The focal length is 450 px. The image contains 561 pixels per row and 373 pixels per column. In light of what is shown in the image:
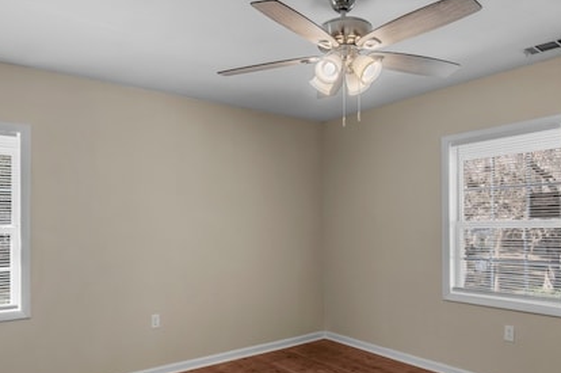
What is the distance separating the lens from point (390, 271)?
4.42 metres

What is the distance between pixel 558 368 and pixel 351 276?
6.88 ft

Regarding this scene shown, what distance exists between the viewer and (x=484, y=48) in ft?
10.4

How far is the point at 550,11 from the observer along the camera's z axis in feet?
8.70

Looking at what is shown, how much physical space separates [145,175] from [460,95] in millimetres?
2790

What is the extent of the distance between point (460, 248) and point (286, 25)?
109 inches

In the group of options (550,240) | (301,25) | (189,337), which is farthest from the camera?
(189,337)

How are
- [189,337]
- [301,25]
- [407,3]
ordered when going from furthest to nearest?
[189,337]
[407,3]
[301,25]

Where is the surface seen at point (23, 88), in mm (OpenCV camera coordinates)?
(-1911, -717, 3399)

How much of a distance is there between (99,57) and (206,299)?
2.28 m

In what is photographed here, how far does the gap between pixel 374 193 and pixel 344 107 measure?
91 centimetres

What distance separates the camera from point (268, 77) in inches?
146

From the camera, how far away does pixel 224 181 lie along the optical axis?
14.6 feet

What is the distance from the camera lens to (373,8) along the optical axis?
8.35 feet

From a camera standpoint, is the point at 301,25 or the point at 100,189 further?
the point at 100,189

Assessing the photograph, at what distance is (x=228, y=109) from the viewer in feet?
14.9

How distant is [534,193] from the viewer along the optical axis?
3.49 meters

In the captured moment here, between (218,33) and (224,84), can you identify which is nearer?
(218,33)

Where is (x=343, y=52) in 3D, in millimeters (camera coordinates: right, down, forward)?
(310, -656, 2299)

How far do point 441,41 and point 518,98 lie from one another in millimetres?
993

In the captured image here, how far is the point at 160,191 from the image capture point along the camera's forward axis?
13.2 feet

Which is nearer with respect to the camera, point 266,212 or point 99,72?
point 99,72

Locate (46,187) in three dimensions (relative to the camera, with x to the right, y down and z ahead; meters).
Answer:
(-1.79, 0.02, 3.44)
